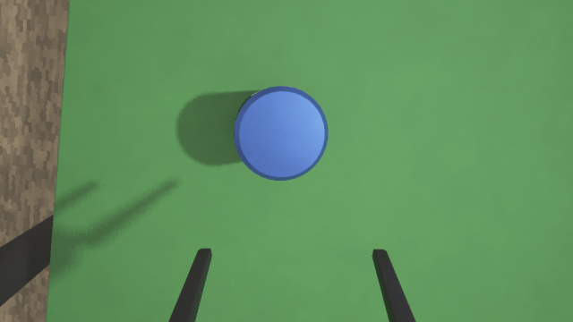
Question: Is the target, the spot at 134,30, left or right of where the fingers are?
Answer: left

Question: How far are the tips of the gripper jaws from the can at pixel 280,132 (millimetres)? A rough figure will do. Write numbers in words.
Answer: one hundred fourteen millimetres

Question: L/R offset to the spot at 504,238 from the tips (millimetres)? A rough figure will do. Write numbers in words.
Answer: right by two hundred ninety millimetres

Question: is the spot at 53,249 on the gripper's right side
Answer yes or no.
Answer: no

